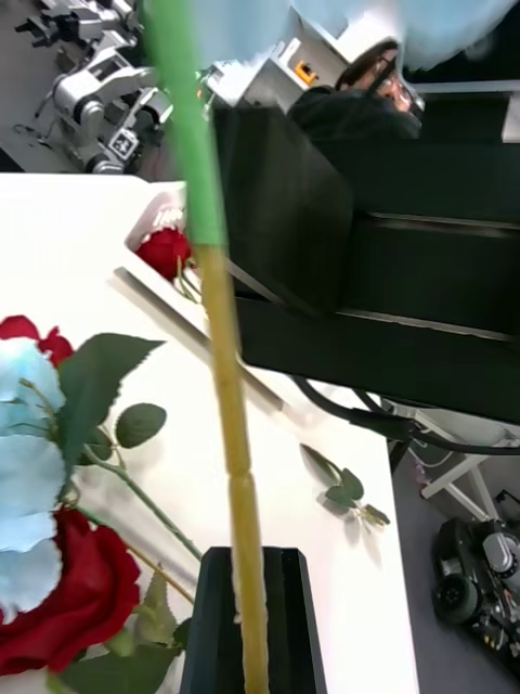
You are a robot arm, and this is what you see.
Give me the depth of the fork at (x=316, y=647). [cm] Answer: not in view
How far is the surface at (x=380, y=536) away from the surface at (x=177, y=461)? [cm] Answer: 30.8 cm
